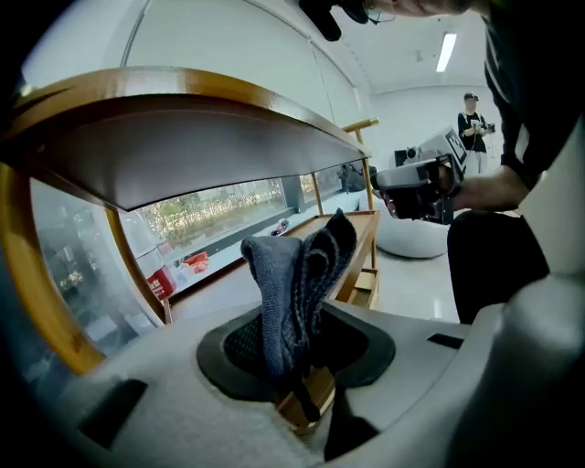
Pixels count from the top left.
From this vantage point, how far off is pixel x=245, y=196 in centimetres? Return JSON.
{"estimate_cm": 79.7}
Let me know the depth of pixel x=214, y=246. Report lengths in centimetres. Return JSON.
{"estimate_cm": 60.8}
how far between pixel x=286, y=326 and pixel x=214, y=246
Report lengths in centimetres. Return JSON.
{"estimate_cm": 64.4}
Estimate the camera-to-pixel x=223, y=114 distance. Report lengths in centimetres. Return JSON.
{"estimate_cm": 6.8}
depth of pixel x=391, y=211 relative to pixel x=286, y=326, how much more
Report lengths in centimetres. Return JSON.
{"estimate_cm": 12.2}
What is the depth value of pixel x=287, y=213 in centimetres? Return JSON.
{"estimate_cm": 95.9}
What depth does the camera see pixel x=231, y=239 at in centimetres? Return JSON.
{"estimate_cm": 67.5}
